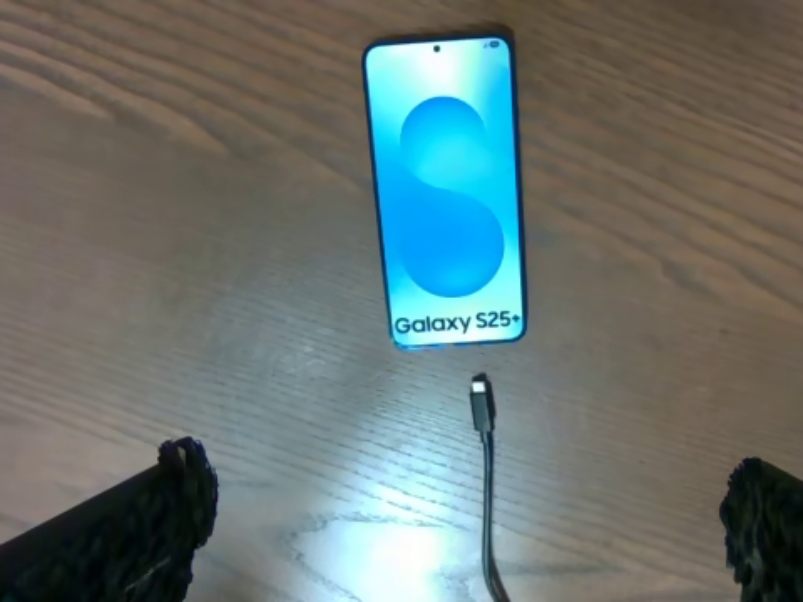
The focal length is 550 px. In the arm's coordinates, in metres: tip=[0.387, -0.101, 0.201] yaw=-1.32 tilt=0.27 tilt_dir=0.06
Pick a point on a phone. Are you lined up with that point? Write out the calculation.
Phone: at (440, 81)
Where the gripper would land: (446, 295)
Offset right in the image ≈ -0.003 m
Offset up in the image ≈ 0.107 m
Image right, in the arm's axes = (cos(yaw), sin(yaw)) = (cos(-1.32), sin(-1.32)) = (0.248, -0.969)
Image up, in the arm's axes = (-sin(yaw), cos(yaw)) = (0.969, 0.248)
Move = offset right × image right + offset up × image up = -0.003 × (0.248, -0.969) + 0.107 × (0.969, 0.248) = (0.103, 0.029) m
Target = tip + move = (0.387, -0.101) + (0.103, 0.029) = (0.490, -0.072) m
Distance to move = √(0.103² + 0.029²) = 0.107 m
Lined up (within 0.02 m)? 0.107 ≥ 0.02, so no
